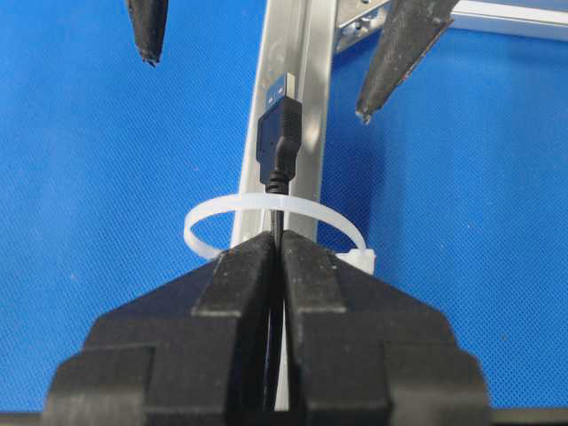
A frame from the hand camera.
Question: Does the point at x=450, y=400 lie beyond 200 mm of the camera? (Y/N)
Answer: N

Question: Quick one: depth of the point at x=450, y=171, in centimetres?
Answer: That's 24.8 cm.

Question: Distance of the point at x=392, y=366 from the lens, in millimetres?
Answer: 80 mm from the camera.

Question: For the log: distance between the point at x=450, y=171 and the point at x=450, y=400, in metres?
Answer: Best guess: 0.183 m.

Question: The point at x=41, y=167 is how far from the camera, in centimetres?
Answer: Estimated at 24.1 cm.

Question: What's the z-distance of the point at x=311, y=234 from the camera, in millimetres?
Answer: 195 mm from the camera.

